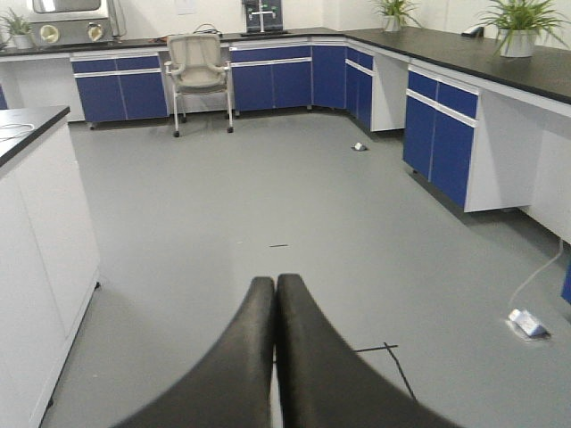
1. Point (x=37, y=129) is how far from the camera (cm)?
Somewhere near 137.5 cm.
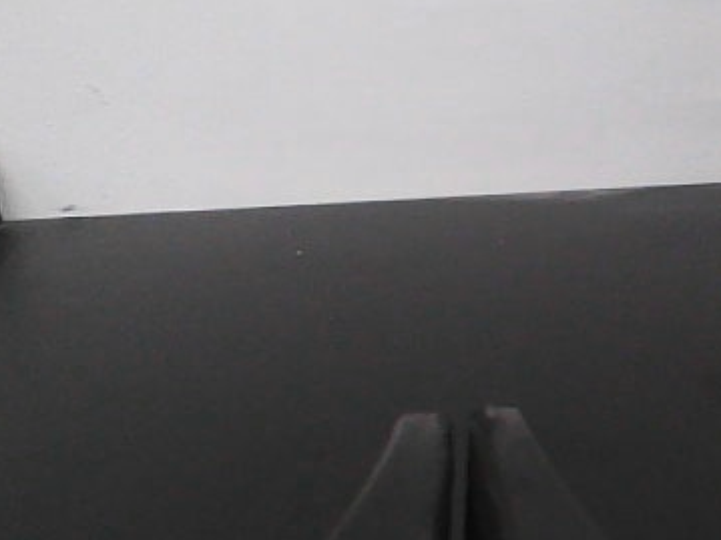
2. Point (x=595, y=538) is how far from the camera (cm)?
Somewhere near 9.0 cm.
